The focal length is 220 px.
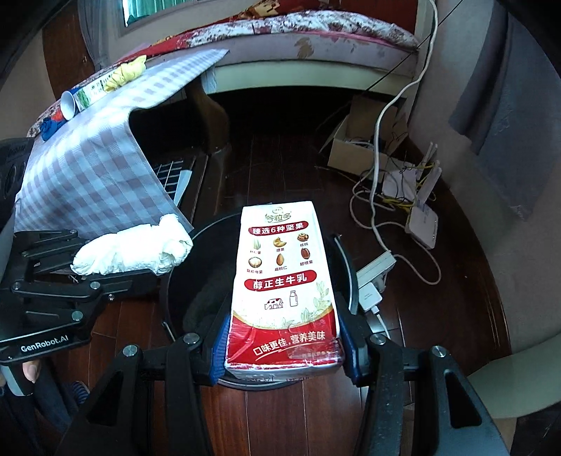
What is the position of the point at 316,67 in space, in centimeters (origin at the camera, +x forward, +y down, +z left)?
(53.1, -57.3, -11.2)

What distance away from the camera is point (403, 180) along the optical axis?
0.622 metres

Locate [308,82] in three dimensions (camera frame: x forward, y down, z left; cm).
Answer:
(58.2, -54.1, -8.7)

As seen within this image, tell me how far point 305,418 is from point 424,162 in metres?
0.866

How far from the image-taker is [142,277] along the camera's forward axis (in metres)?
0.113

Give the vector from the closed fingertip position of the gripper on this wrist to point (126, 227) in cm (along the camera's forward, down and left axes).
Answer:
(8.3, -5.4, 19.2)

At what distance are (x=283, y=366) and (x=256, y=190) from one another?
633 millimetres

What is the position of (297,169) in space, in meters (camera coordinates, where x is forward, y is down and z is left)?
(0.720, -0.251, -0.050)

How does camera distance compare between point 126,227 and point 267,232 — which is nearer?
point 267,232

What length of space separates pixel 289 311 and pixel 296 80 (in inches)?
29.47

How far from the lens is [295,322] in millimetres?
91

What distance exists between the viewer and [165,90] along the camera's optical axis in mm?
184

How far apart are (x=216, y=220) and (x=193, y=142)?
584mm

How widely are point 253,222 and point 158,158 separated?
75.4 cm

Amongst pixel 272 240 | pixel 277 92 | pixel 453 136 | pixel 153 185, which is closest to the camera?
pixel 272 240

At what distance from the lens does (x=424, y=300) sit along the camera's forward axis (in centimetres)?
45.1

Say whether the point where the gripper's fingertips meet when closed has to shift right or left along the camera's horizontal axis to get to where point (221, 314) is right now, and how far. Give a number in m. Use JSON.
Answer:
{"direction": "left", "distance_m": 0.030}

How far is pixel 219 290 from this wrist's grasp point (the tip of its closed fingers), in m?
0.272

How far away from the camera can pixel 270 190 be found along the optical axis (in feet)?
2.186

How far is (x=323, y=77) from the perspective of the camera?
1.854ft

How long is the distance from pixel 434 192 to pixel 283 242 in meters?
0.779

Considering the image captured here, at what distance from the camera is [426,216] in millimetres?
546

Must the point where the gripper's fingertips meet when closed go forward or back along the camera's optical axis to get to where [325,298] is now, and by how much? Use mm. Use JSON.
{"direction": "back", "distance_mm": 33}

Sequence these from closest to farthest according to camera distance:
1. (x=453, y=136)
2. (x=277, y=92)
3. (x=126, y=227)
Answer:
(x=126, y=227) → (x=453, y=136) → (x=277, y=92)

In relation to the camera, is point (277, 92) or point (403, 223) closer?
point (403, 223)

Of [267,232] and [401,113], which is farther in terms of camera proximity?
[401,113]

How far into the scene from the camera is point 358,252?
53.3cm
